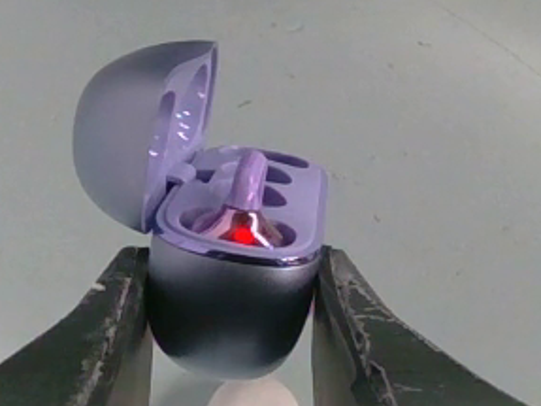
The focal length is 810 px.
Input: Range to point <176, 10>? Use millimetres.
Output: 402 mm
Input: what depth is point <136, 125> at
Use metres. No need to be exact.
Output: 0.12 m
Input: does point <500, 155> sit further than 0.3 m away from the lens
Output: yes
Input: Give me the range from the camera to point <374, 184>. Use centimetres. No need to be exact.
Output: 40 cm
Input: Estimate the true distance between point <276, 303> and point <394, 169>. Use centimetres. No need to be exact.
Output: 30 cm
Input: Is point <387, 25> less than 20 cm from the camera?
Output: no
